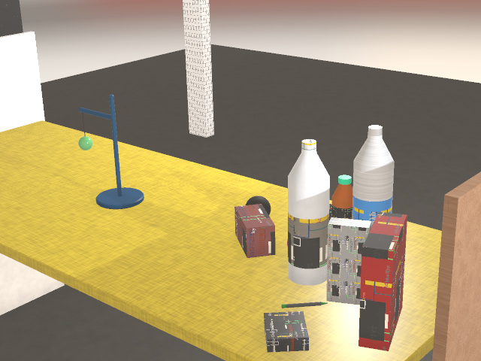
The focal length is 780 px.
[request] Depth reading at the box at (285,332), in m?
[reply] The camera is separated from the box at (285,332) by 1.45 metres.
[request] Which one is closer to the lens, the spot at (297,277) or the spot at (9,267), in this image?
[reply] Measured from the camera, the closer of the spot at (297,277) and the spot at (9,267) is the spot at (297,277).
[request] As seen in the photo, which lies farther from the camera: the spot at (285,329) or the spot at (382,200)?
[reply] Out of the spot at (285,329) and the spot at (382,200), the one further from the camera is the spot at (382,200).
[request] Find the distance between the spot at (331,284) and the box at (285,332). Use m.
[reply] The actual distance between the spot at (331,284) and the box at (285,332) is close to 0.19 metres.
